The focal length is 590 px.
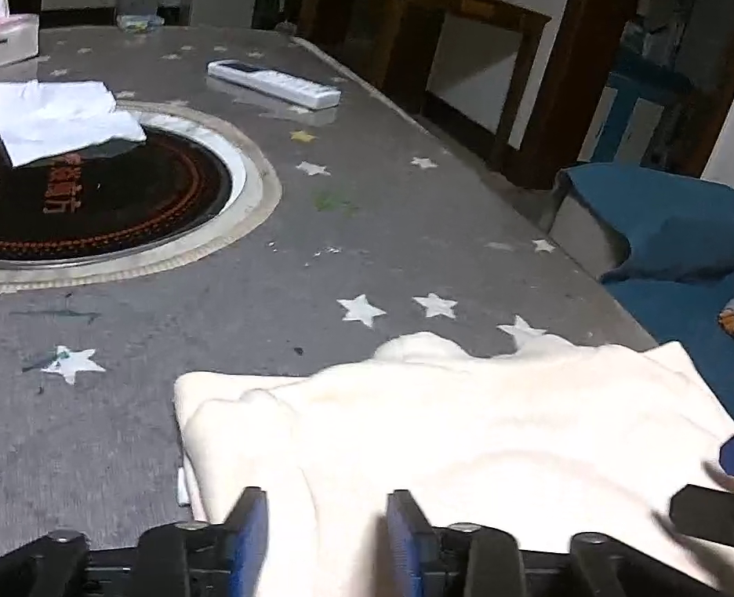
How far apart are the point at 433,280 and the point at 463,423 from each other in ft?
0.455

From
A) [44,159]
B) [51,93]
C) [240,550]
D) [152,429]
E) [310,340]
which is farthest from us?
[51,93]

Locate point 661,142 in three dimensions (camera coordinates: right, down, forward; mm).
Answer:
(1734, -951, 3040)

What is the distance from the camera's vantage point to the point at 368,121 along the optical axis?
580 millimetres

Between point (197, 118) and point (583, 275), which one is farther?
point (197, 118)

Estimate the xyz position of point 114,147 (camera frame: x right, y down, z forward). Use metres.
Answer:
(-0.196, -0.124, 0.419)

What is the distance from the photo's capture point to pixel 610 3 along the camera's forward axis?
6.863 ft

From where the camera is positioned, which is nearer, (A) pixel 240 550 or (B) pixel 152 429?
(A) pixel 240 550

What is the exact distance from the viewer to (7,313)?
23.9cm

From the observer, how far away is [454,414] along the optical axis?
0.218 meters

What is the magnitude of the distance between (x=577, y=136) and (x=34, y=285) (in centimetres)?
260.2

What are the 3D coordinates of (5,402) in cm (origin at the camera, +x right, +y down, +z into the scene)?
(-14.3, 3.8, 19.6)

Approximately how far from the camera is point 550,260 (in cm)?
40.8

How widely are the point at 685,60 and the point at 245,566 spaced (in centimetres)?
409.8

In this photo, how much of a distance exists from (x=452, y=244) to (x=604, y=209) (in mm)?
841

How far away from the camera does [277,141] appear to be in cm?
47.7

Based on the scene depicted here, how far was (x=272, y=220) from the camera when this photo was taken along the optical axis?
14.20 inches

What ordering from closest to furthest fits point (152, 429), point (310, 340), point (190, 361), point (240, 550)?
point (240, 550)
point (152, 429)
point (190, 361)
point (310, 340)

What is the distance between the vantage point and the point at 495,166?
263.9cm

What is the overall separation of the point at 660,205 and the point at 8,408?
120.6cm

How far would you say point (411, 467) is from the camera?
18.9 cm

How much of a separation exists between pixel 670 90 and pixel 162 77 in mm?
3189
